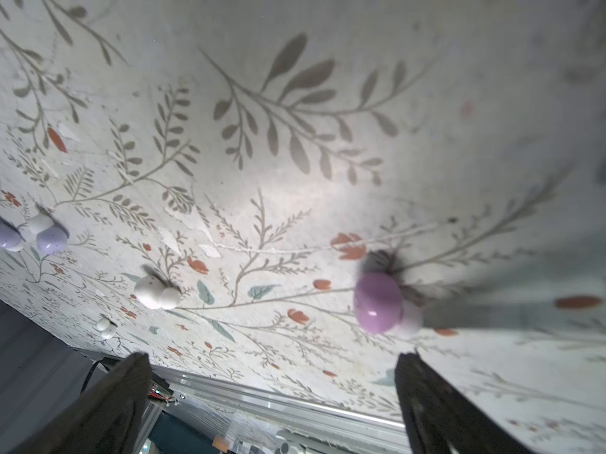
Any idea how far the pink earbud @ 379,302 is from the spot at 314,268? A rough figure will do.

About 3 cm.

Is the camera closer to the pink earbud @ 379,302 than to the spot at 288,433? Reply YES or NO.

YES.

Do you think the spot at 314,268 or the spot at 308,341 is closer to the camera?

The spot at 314,268.

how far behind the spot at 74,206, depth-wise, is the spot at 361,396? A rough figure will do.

About 4 cm.

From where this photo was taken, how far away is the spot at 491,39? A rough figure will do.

About 5 cm.

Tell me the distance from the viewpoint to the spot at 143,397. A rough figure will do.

About 9 cm.

